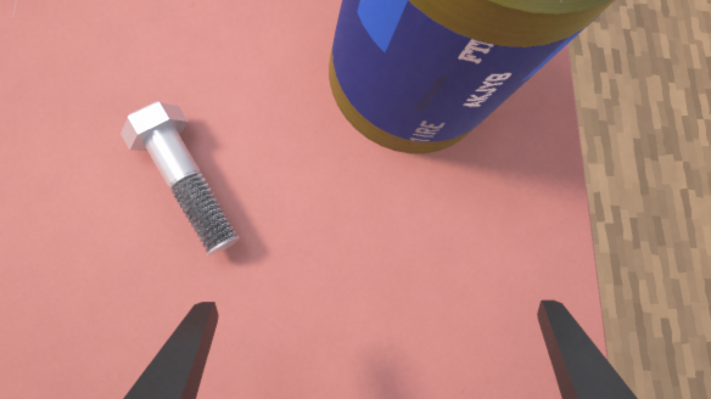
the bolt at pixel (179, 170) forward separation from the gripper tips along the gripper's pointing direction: 5.8 cm
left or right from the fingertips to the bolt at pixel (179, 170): Left
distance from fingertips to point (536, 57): 7.4 cm
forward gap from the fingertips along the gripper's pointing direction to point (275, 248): 5.3 cm
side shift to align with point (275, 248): Left 3.6 cm
